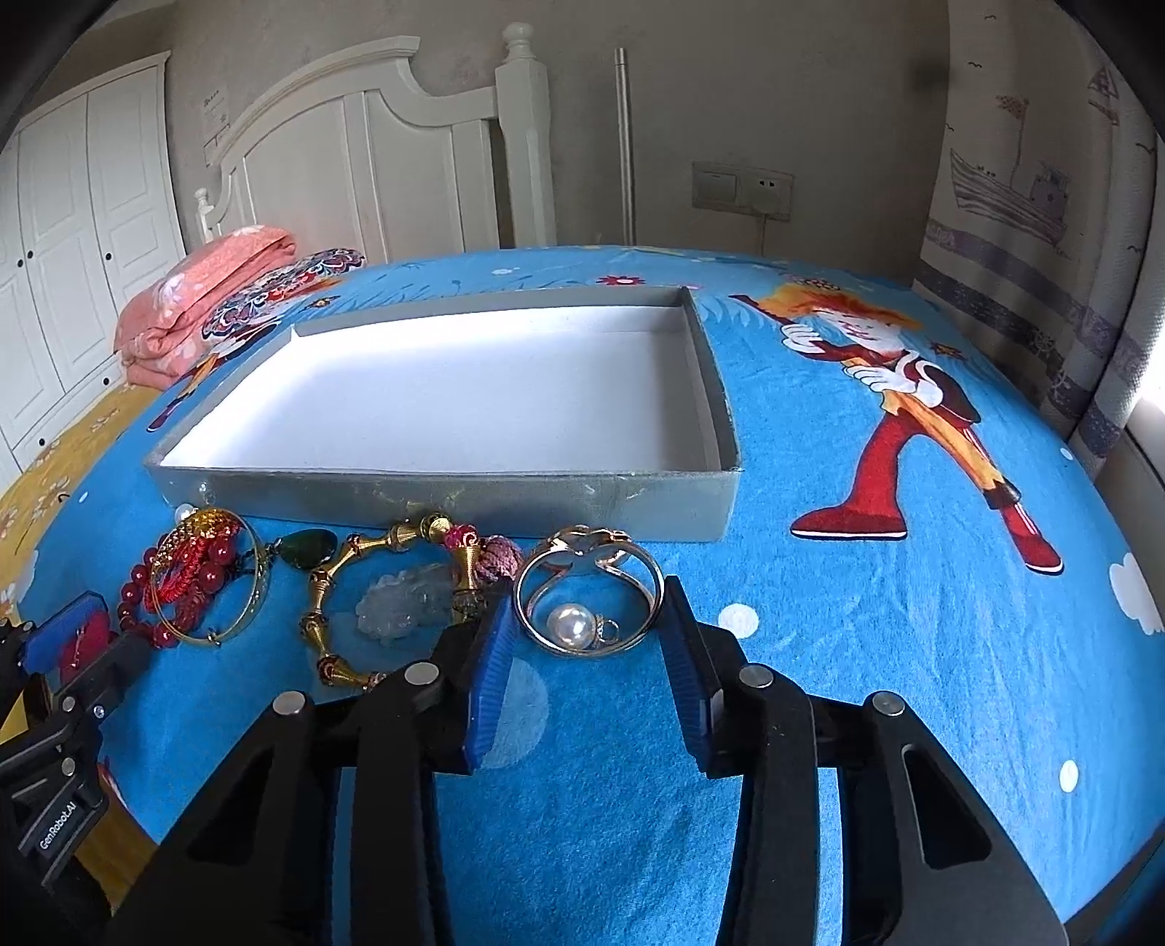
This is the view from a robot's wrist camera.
Query: Which direction would be a mistaken instruction for sliding from the white pearl at x=572, y=625 over to the green stone pendant at x=305, y=550 in this image, left or right?
1. right
2. left
Result: 1
Query: If the white pearl at x=572, y=625 tows the green stone pendant at x=305, y=550 behind it, which way is the pair heading in the image, right or left?
1. left
2. right
Result: 2
